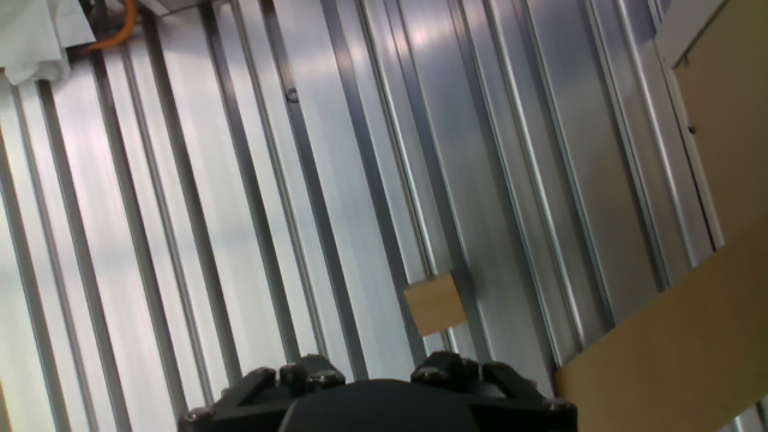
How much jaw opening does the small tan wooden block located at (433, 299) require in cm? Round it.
3cm
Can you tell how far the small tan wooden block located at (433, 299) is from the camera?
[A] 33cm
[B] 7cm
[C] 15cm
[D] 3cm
[A] 33cm
